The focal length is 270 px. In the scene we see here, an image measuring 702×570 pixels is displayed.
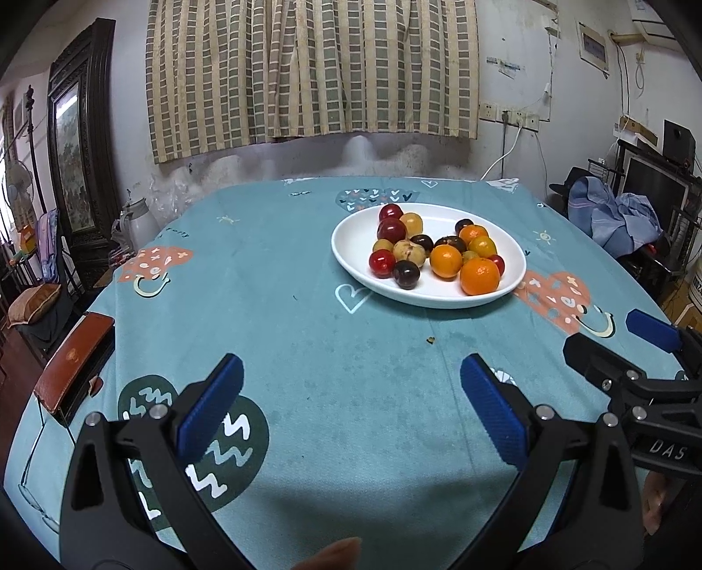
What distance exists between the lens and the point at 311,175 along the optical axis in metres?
1.127

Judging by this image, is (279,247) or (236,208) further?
(236,208)

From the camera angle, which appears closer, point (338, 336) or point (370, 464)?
point (370, 464)

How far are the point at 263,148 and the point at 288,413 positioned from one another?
1.151 metres

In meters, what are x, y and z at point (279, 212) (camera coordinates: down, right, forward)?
(-0.128, -0.137, 0.500)

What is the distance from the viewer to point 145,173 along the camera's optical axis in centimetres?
104.7

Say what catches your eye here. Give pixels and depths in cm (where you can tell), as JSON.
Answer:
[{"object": "fruits", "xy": [439, 254], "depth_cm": 29.8}, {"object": "white plate", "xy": [351, 259]}, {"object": "tabletop", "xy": [307, 350], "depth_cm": 23.4}]

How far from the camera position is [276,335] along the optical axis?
0.249m

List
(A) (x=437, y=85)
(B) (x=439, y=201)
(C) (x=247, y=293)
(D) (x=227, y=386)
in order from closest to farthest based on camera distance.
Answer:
1. (D) (x=227, y=386)
2. (C) (x=247, y=293)
3. (B) (x=439, y=201)
4. (A) (x=437, y=85)

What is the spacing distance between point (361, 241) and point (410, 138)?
0.890 m

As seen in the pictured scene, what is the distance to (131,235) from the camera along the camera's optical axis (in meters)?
0.748

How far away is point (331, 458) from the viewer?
0.502 feet

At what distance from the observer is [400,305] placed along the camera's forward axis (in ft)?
0.924

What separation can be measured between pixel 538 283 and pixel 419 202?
0.896ft

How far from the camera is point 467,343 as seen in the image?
0.756 feet

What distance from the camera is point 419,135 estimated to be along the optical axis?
40.21 inches

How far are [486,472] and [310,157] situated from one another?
118.5 centimetres

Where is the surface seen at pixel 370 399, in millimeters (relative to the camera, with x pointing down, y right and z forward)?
(93, 15, 192)
